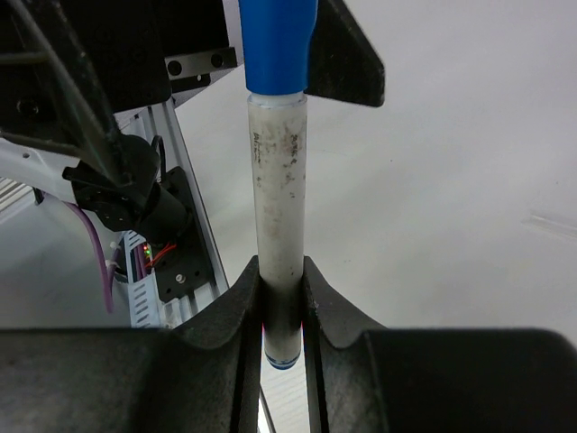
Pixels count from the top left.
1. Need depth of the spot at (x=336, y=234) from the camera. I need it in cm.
Around 36.8 centimeters
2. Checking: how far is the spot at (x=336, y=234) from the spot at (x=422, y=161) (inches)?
Around 4.7 inches
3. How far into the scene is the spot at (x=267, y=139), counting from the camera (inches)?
Around 3.4 inches
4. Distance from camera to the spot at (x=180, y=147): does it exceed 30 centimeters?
Yes
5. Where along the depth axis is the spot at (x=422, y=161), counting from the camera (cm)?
Around 37.0 centimeters
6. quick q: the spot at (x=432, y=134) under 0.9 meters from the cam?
Yes
